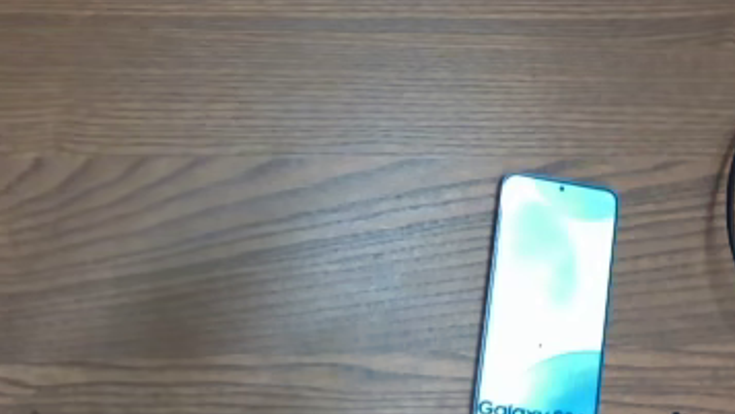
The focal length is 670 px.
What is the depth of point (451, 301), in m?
0.409
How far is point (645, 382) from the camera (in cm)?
41.4
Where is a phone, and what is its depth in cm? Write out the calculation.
Pixel: (554, 233)
Endpoints: (486, 302), (607, 315)
Size in pixels = √((607 − 486)² + (315 − 302)²) = 122 px
Actual size ≈ 7.6 cm
Depth = focal length × actual size / size in pixels = 670 × 7.6 / 122 = 41.7 cm
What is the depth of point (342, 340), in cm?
40.0
